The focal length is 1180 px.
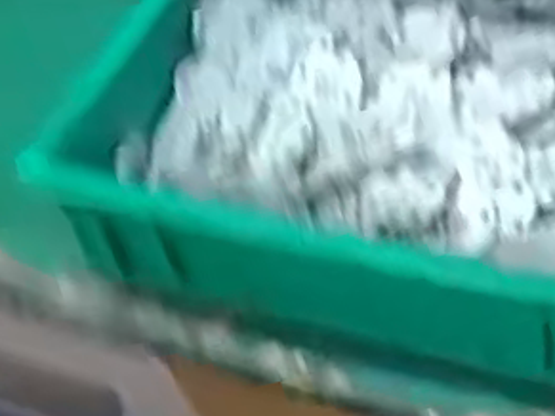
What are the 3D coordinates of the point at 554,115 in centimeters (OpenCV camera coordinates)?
(14.4, -4.9, 60.6)

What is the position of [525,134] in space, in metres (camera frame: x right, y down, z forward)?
(0.126, -0.038, 0.593)

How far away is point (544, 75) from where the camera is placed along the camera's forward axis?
2.060ft

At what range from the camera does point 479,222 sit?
0.56 m

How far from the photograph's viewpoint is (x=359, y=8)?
697 millimetres

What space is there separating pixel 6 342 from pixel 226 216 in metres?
0.44

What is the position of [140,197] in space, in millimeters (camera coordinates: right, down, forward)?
(-63, -5, 578)

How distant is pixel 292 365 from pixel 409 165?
4.67 inches

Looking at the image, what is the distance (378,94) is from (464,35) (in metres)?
0.06

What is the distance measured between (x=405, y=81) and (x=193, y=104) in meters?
0.14

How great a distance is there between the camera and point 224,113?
72.7 cm

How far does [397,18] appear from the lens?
0.69 metres

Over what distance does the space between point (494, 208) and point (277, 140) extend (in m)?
0.13

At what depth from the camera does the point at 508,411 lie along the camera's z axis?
545mm

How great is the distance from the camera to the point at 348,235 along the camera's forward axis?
55.1cm

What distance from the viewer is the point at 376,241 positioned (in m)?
0.55

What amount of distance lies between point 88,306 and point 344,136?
0.17m

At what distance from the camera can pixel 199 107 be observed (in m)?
0.74

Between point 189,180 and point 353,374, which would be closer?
point 353,374
